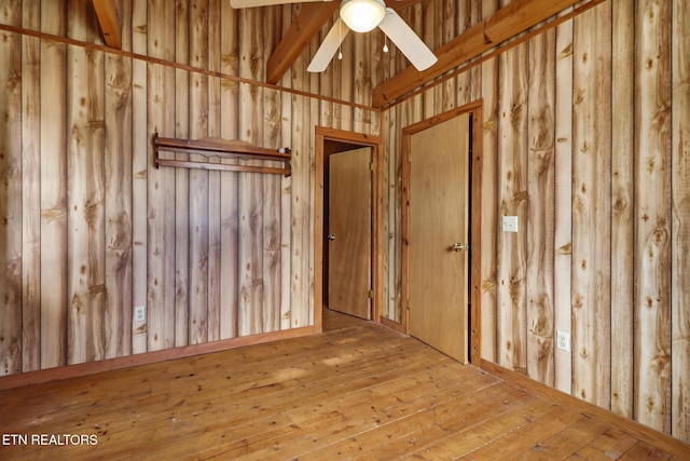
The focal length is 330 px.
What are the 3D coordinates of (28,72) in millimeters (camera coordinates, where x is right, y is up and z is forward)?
(-2192, 1091, 2295)

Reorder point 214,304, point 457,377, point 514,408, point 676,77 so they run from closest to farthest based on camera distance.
point 676,77, point 514,408, point 457,377, point 214,304

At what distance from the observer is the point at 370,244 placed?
12.7 ft

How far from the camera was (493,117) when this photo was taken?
2545 millimetres

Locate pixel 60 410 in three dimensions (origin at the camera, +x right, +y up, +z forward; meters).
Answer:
(-1.72, -1.09, 2.01)

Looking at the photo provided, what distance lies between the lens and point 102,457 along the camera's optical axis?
1.61 meters

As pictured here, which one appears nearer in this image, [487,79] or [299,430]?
[299,430]

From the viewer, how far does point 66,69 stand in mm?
2393

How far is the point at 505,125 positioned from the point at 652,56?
855mm

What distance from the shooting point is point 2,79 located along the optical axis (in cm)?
224

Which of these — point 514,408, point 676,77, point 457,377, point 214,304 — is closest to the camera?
point 676,77

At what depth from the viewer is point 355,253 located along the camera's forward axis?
159 inches

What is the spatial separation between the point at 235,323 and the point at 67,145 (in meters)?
1.89

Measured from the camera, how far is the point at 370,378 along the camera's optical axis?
2.45 meters

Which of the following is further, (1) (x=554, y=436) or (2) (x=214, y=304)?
(2) (x=214, y=304)

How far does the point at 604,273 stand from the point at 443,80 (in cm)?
199

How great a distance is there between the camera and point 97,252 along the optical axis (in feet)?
8.25

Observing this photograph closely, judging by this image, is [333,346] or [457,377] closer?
[457,377]

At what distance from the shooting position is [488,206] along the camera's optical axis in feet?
8.52

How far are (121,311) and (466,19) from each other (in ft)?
11.9

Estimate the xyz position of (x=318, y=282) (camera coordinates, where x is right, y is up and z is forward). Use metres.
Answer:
(-0.28, -0.54, 3.46)

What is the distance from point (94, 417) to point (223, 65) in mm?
2779

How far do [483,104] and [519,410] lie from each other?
2180 millimetres
